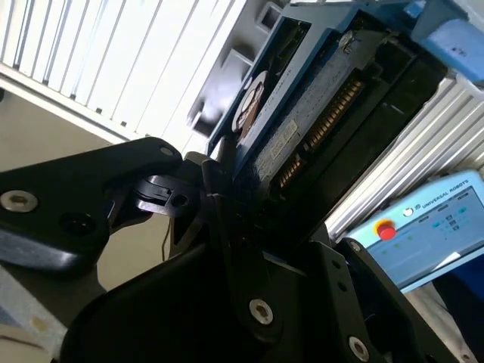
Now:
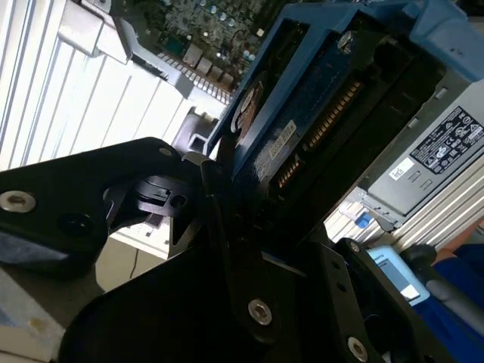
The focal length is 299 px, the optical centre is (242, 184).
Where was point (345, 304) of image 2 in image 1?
on the gripper
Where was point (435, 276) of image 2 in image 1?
out of view
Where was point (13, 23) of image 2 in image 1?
out of view
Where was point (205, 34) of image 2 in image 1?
out of view
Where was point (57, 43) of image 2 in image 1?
out of view
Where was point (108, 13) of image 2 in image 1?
out of view
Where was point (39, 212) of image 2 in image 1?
on the gripper
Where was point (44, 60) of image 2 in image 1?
out of view
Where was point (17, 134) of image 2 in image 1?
[45, 17]
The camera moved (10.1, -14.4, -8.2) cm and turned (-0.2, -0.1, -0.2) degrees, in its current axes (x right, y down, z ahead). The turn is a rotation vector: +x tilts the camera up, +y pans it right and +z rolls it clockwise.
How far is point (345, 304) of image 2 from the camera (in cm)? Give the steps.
Match in image 1: it moves with the camera, so can't triangulate
Depth by eye: about 8.0 cm
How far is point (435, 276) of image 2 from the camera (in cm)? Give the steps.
Match in image 1: out of view, so can't triangulate
Depth by eye: about 58.9 cm
